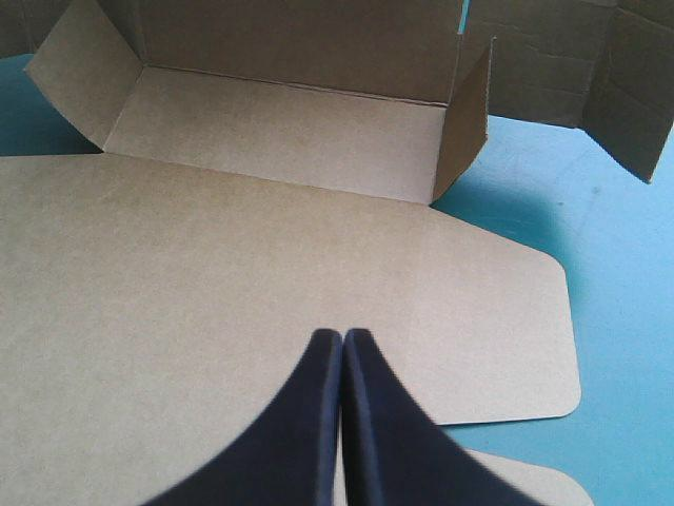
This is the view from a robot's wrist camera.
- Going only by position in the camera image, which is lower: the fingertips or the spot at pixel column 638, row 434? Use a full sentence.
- The spot at pixel column 638, row 434 is lower in the camera image.
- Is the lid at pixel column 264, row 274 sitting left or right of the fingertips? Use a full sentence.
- Relative to the gripper, the lid at pixel column 264, row 274 is on the left.
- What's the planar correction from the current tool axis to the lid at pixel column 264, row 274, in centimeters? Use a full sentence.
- To line the gripper up with the lid at pixel column 264, row 274 in its own frame, it should move 4.9 centimeters to the left and 7.8 centimeters down.
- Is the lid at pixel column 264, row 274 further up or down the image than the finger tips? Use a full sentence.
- The lid at pixel column 264, row 274 is further up in the image.
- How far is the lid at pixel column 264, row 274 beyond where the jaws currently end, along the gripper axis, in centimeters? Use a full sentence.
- Counting only the direction the gripper points, the lid at pixel column 264, row 274 is ahead of the jaw tips by 21.0 centimeters.
